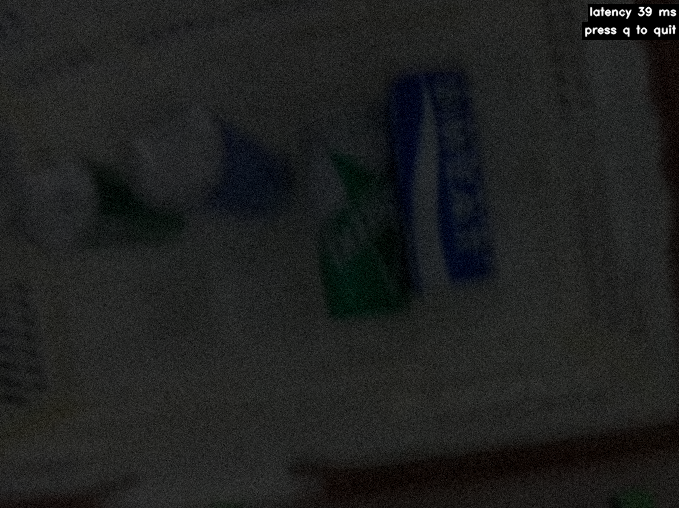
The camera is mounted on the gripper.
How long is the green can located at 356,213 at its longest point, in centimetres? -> 11.9 cm
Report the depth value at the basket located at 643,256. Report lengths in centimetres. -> 23.0 cm
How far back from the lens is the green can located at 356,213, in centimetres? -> 34.7 cm
